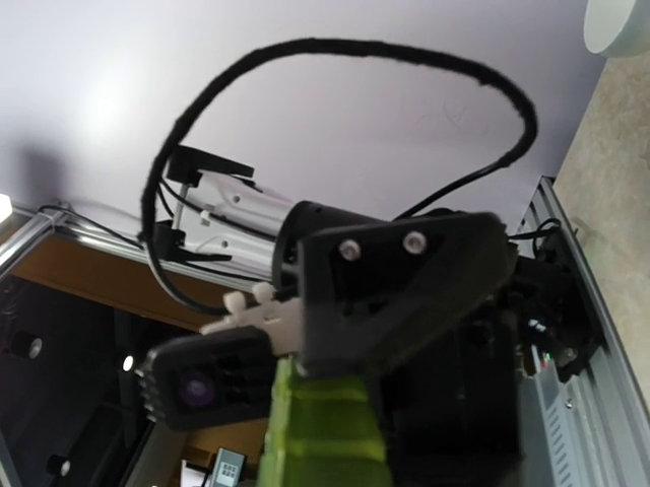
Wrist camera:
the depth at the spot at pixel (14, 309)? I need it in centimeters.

336.4 cm

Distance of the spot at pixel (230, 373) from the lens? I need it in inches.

7.8 in

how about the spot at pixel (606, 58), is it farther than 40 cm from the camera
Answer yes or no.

yes

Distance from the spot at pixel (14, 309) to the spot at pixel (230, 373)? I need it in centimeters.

384.6 cm

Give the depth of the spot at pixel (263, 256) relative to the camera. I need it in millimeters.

366 mm

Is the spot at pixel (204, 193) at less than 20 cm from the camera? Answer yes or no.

no

